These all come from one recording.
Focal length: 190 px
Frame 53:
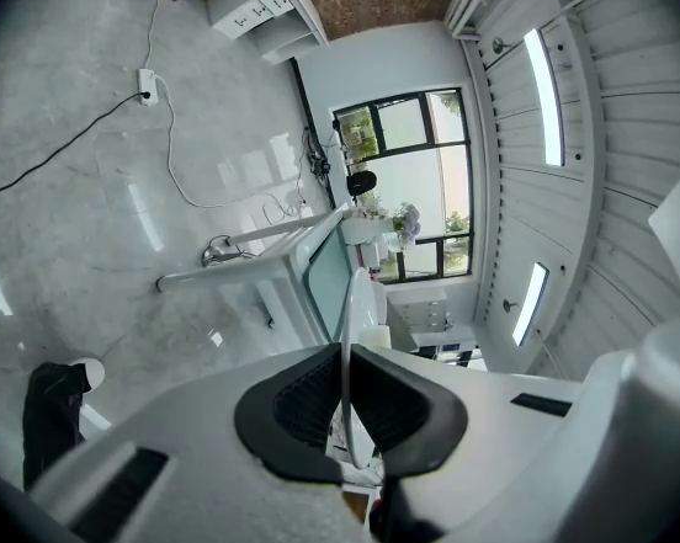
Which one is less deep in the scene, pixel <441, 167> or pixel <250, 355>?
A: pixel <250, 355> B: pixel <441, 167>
A: pixel <250, 355>
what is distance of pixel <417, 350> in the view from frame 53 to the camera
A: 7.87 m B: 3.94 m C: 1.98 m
B: 3.94 m
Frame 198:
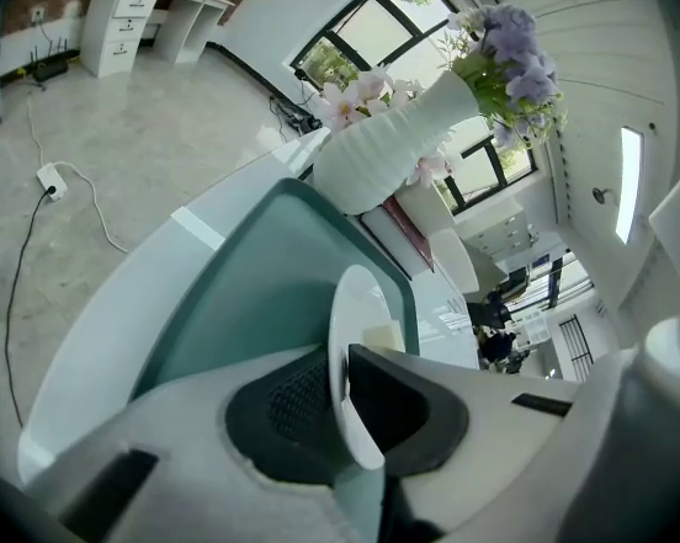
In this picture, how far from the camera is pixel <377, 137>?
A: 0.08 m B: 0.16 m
B: 0.16 m
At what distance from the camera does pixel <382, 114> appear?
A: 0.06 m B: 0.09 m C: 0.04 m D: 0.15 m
D: 0.15 m
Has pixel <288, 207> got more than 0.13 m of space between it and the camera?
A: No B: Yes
B: Yes
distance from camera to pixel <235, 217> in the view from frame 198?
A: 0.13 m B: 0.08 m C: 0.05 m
A: 0.13 m
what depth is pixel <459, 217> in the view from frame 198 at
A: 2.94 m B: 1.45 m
A: 2.94 m
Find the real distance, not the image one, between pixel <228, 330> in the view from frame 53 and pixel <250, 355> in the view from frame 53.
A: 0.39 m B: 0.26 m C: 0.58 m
B: 0.26 m
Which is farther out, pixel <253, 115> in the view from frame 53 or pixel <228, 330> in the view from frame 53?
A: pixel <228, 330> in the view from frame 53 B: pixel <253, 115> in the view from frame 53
B: pixel <253, 115> in the view from frame 53
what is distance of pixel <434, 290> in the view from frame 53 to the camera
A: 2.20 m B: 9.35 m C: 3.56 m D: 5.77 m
C: 3.56 m
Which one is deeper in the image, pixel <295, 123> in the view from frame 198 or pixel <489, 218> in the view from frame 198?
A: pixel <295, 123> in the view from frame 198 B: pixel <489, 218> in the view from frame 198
B: pixel <489, 218> in the view from frame 198
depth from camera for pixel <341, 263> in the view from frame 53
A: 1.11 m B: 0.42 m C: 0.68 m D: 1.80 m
C: 0.68 m
